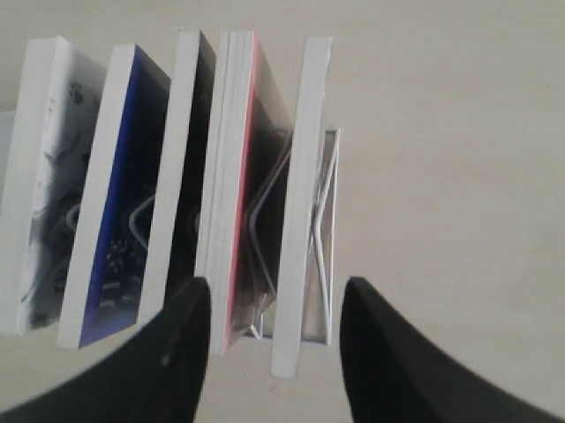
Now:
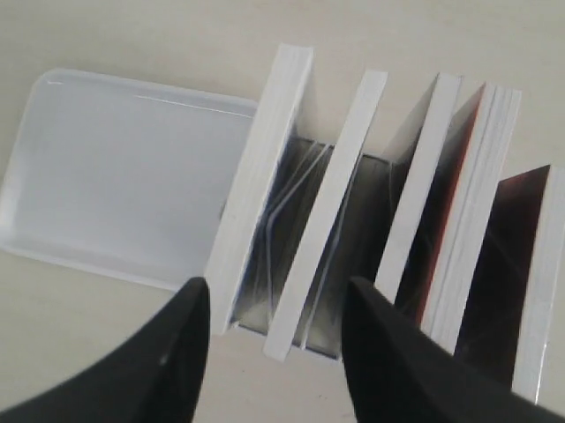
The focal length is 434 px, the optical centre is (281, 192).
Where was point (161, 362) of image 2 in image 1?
on the gripper
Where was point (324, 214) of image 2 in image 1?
[96, 195]
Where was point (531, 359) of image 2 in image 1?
[292, 289]
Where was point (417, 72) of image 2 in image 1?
[279, 39]
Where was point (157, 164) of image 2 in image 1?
hidden
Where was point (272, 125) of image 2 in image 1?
[32, 120]
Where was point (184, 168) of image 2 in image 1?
hidden
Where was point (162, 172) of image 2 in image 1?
hidden
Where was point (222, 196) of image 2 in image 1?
hidden
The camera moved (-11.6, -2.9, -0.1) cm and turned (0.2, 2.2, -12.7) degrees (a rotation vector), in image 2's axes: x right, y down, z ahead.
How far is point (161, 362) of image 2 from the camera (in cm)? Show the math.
Match in image 1: it moves with the camera, so can't triangulate
Depth ≈ 7.5 cm
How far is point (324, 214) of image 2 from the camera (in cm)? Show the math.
Match in image 1: (96, 195)
Lens distortion: small
With the camera's turn undone = (96, 195) rotated by (-0.2, -2.2, 12.7) degrees = (80, 153)
Disparity in x = 80 − 324 = -244 px
Pixels from centre = 80 − 281 = -201 px
Depth = (focal length × move right − pixels from centre × move ahead) ÷ disparity = (434 × (-11.6) − (-201) × (-0.1)) ÷ (-244) = (-5034.4 − 20.1) ÷ (-244) = -5054.5 ÷ (-244) = 20.7 cm
